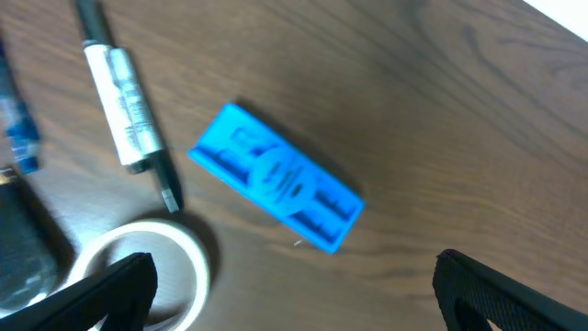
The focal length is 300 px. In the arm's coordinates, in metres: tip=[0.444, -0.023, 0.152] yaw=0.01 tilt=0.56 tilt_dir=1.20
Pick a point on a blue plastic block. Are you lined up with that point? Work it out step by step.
Blue plastic block: pixel (242, 151)
Where the gripper would land: (247, 222)
Offset right in the image ≈ -0.007 m
Offset up in the image ≈ 0.057 m
Image right, in the arm's axes = (cos(yaw), sin(yaw)) = (cos(0.01), sin(0.01)) = (1.000, 0.010)
Image up, in the arm's axes = (-sin(yaw), cos(yaw)) = (-0.010, 1.000)
Move = offset right · image right + offset up · image up = -0.007 · (1.000, 0.010) + 0.057 · (-0.010, 1.000) = (-0.008, 0.057) m
Target = tip + move = (0.444, -0.023) + (-0.008, 0.057) = (0.436, 0.034) m
Distance to move = √((-0.008)² + 0.057²) = 0.058 m
Lined up (within 0.02 m)? 0.058 ≥ 0.02, so no
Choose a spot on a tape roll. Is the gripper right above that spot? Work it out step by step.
Tape roll: pixel (158, 226)
Where the gripper would land: (247, 222)
Offset right in the image ≈ -0.066 m
Offset up in the image ≈ 0.000 m
Image right, in the arm's axes = (cos(yaw), sin(yaw)) = (cos(0.01), sin(0.01)) = (1.000, 0.010)
Image up, in the arm's axes = (-sin(yaw), cos(yaw)) = (-0.010, 1.000)
Move = offset right · image right + offset up · image up = -0.066 · (1.000, 0.010) + 0.000 · (-0.010, 1.000) = (-0.066, -0.001) m
Target = tip + move = (0.444, -0.023) + (-0.066, -0.001) = (0.378, -0.024) m
Distance to move = √((-0.066)² + (-0.001)²) = 0.066 m
Lined up (within 0.02 m)? 0.066 ≥ 0.02, so no
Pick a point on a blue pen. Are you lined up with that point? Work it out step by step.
Blue pen: pixel (21, 129)
Where the gripper would land: (247, 222)
Offset right in the image ≈ -0.167 m
Offset up in the image ≈ 0.070 m
Image right, in the arm's axes = (cos(yaw), sin(yaw)) = (cos(0.01), sin(0.01)) = (1.000, 0.010)
Image up, in the arm's axes = (-sin(yaw), cos(yaw)) = (-0.010, 1.000)
Move = offset right · image right + offset up · image up = -0.167 · (1.000, 0.010) + 0.070 · (-0.010, 1.000) = (-0.168, 0.068) m
Target = tip + move = (0.444, -0.023) + (-0.168, 0.068) = (0.276, 0.045) m
Distance to move = √((-0.168)² + 0.068²) = 0.181 m
Lined up (within 0.02 m)? 0.181 ≥ 0.02, so no
